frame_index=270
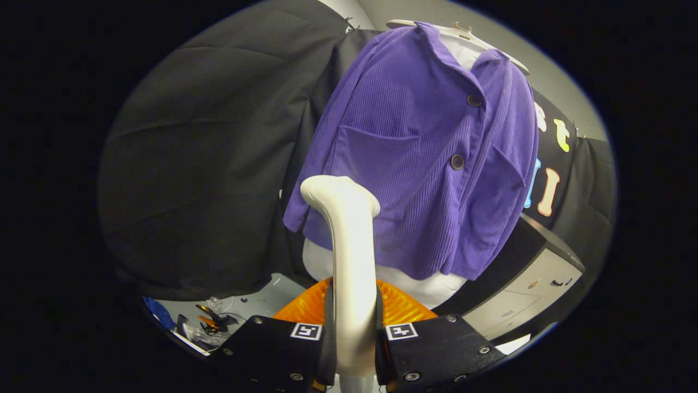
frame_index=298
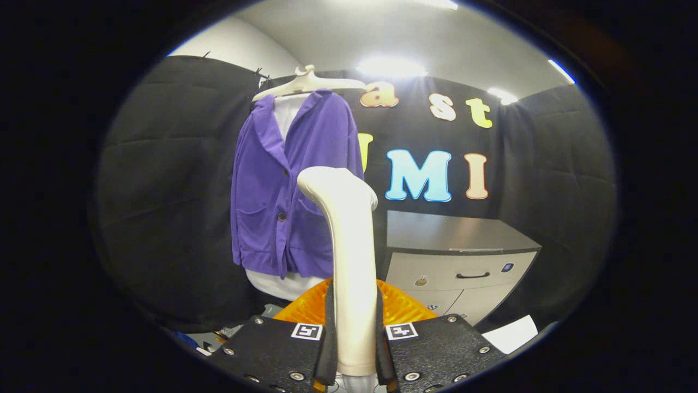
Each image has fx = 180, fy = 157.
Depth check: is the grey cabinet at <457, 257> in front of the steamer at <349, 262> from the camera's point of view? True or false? False.
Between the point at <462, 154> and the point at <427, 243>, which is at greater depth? The point at <462, 154>.
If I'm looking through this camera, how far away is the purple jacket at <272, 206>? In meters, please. Roughly 0.434 meters.
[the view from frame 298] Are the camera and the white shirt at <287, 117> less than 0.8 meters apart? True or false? True.
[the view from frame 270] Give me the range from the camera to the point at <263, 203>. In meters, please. Roughly 0.784 meters.
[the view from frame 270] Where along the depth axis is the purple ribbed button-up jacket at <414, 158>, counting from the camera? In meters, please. Roughly 0.230 meters.
